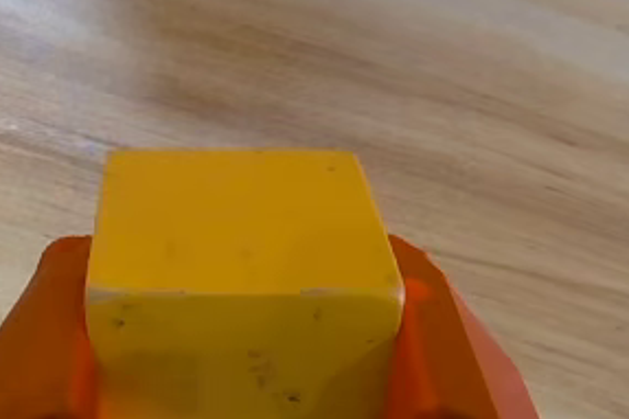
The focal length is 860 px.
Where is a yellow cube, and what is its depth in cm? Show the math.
Pixel: (246, 292)
Endpoints: (86, 313), (399, 313)
Span in the image = 399 − 86 = 313 px
True span ≈ 4.1 cm
Depth = focal length × true span ÷ span in the image = 860 × 4.1 ÷ 313 = 11.3 cm
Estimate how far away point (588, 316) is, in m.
0.228
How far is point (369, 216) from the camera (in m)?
0.125
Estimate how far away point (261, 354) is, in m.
0.115
